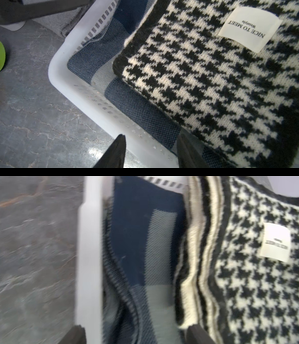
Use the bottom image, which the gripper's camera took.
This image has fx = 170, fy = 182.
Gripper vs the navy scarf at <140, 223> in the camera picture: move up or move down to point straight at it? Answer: up
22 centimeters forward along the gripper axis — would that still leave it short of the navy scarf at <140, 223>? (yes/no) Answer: no
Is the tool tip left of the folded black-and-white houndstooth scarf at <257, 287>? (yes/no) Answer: yes
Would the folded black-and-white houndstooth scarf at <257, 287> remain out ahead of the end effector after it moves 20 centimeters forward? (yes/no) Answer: no
